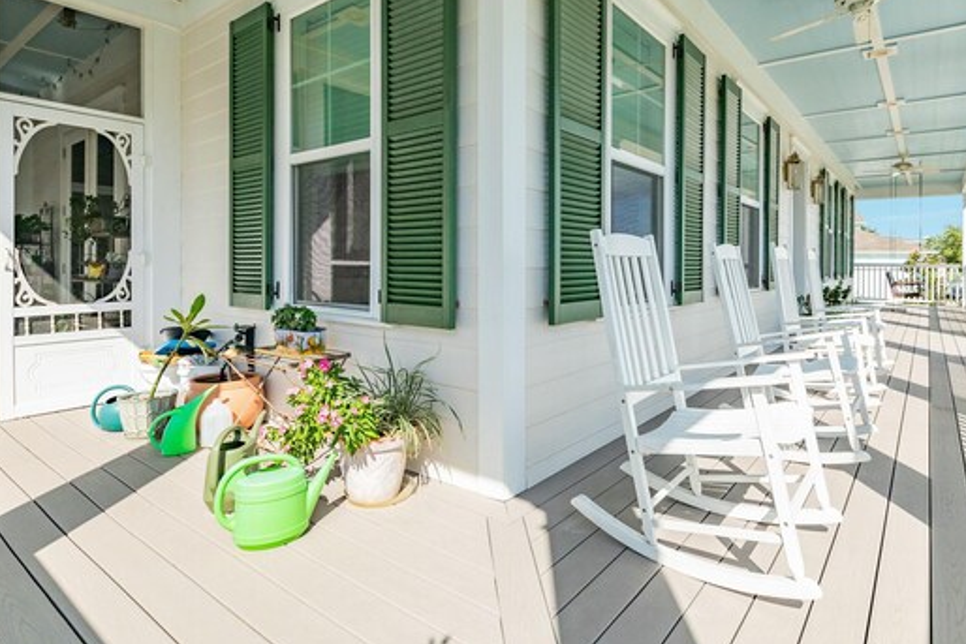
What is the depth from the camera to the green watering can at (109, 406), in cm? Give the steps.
Edge pixels: (118, 384), (106, 432)
True size across the view ≈ 27.7 cm
Size in the image = sqrt((118 - 106)^2 + (432 - 384)^2) = 49 px
Focal length ≈ 560 px
Depth = focal length * true size / size in the image = 560 * 27.7 / 49 = 316.6 cm
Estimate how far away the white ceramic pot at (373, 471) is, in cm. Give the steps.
Edge pixels: (378, 439), (378, 506)
True size across the view ≈ 26.4 cm
Size in the image = 506 - 439 = 67 px
Depth = focal length * true size / size in the image = 560 * 26.4 / 67 = 220.7 cm
